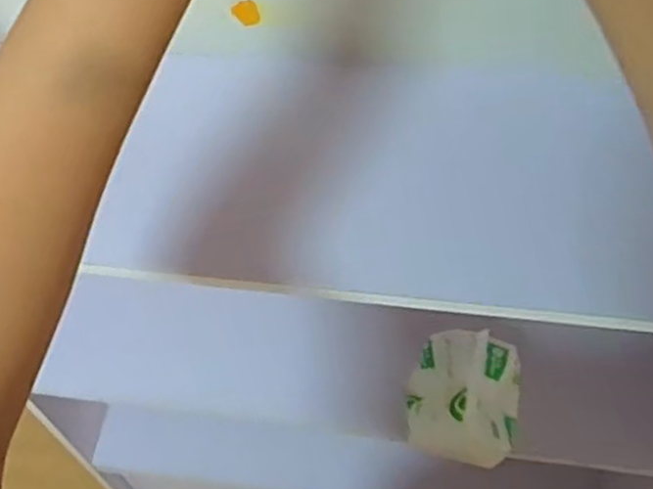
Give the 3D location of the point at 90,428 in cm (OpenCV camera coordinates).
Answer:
(-36.4, 28.3, 113.8)

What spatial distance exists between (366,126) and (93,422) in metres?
0.716

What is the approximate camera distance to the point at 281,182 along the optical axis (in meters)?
0.716

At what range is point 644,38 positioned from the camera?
0.215m

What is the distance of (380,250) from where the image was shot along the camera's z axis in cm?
71.9

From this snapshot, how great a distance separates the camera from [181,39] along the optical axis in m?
0.654

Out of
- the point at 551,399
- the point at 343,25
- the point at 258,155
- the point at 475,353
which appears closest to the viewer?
the point at 343,25

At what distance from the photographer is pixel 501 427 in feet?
2.576

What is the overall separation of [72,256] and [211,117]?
1.411 feet

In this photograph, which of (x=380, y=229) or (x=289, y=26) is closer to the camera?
(x=289, y=26)

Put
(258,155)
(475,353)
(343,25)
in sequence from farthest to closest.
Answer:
(475,353) → (258,155) → (343,25)

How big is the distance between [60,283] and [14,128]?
61 mm

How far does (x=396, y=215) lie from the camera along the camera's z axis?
70.6 cm

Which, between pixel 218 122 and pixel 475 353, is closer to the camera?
pixel 218 122

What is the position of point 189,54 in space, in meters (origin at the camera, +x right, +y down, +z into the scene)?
(-0.125, -0.174, 0.662)

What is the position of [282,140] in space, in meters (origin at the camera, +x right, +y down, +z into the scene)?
(-0.042, -0.099, 0.699)

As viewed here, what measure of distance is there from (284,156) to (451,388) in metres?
0.310

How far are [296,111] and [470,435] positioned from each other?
36.5 centimetres

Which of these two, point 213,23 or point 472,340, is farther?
point 472,340

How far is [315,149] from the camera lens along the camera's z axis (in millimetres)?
698

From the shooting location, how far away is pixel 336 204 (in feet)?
2.355

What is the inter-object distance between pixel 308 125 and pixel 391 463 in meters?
0.704

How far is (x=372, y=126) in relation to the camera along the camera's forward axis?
67.6 cm
